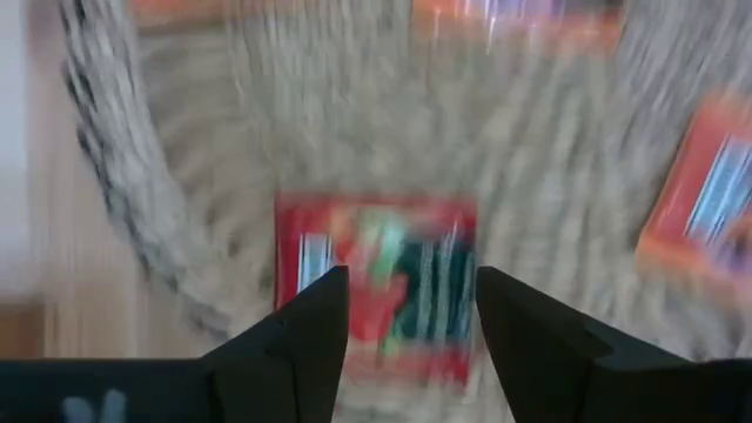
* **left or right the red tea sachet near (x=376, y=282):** left
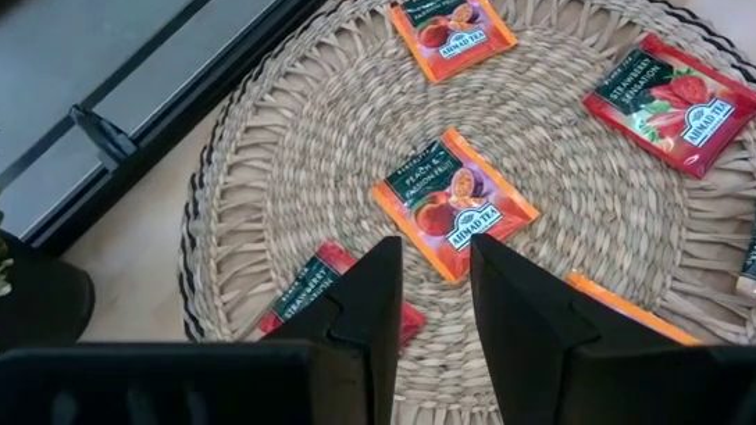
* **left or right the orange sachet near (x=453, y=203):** right
